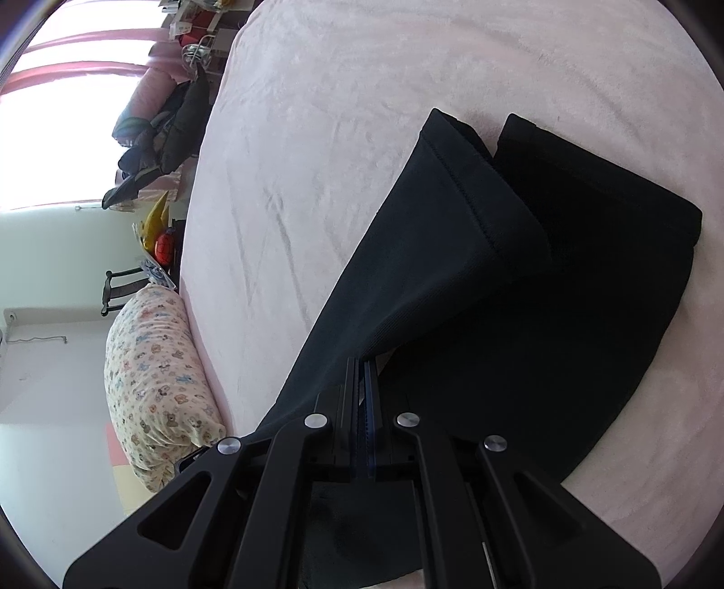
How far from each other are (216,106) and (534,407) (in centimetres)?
98.8

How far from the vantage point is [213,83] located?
92.4cm

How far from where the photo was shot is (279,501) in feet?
0.150

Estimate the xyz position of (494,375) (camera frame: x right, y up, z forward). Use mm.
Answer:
(81, -49, 149)

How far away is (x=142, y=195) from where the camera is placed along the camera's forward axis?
145.6cm

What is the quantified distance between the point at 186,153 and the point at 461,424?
4.683 feet

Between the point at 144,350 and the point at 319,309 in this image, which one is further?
the point at 144,350

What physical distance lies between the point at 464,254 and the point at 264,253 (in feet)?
1.031

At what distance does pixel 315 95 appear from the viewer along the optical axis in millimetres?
271

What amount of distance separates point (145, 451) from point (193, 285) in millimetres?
545

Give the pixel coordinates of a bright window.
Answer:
(49, 150)

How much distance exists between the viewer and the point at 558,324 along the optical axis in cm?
12.2

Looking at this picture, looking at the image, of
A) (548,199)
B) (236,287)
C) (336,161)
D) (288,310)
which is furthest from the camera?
(236,287)

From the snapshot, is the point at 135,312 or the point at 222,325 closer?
the point at 222,325

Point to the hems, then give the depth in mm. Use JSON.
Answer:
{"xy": [457, 177], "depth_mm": 132}

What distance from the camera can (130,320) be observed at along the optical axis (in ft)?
2.372

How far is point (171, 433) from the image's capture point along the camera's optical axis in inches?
21.13

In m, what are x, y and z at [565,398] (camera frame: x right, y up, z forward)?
(0.116, -0.058, 0.118)

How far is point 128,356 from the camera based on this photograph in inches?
24.45
